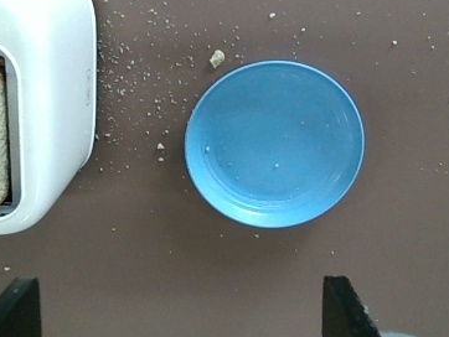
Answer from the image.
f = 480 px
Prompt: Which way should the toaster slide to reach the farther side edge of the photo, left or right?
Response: Right

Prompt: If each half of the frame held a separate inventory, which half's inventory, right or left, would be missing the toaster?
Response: Right

